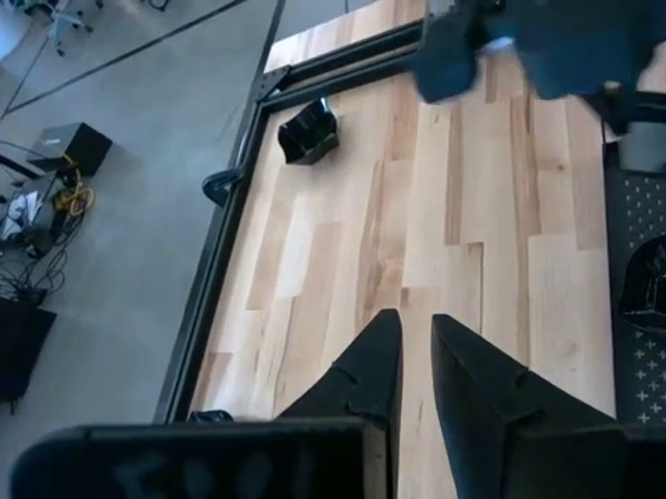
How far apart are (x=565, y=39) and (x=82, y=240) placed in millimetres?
3099

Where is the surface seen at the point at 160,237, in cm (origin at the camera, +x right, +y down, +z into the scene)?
(-87.4, -6.0, 238.9)

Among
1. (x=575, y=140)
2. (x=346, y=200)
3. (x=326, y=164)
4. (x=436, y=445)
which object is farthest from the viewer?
(x=326, y=164)

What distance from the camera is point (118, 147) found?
3.11m

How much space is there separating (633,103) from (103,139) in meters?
3.44

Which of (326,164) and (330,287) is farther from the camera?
(326,164)

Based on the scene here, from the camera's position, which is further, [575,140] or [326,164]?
[326,164]

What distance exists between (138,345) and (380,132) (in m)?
1.88

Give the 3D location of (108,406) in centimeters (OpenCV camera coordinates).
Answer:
(-96.6, 68.5, 203.6)

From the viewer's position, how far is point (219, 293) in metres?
0.63

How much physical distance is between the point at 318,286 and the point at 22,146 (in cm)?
380.3

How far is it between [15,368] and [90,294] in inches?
19.64

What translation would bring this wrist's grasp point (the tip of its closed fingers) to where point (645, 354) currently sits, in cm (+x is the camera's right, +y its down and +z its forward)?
(22.4, 6.2, 21.8)

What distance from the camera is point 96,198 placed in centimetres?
296.1

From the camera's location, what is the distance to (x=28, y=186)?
3.27m

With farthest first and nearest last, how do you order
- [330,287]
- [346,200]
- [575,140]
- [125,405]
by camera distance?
[125,405]
[346,200]
[330,287]
[575,140]

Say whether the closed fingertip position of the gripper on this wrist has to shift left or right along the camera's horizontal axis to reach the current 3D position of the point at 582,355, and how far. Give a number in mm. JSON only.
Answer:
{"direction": "right", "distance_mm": 186}

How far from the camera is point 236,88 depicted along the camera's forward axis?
2.63 metres

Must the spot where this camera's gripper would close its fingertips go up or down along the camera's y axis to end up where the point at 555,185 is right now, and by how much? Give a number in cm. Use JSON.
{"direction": "up", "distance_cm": 8.5}

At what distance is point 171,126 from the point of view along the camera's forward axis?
2.85 meters

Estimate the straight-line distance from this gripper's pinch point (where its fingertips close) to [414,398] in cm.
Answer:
33.7

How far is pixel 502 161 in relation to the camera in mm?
473

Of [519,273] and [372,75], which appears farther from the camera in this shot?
[372,75]

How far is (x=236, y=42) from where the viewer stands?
286.9 cm

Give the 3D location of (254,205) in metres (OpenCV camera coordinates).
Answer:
(-0.112, -0.064, 0.672)

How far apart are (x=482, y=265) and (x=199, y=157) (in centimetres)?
231.1

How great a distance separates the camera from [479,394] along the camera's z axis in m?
0.07
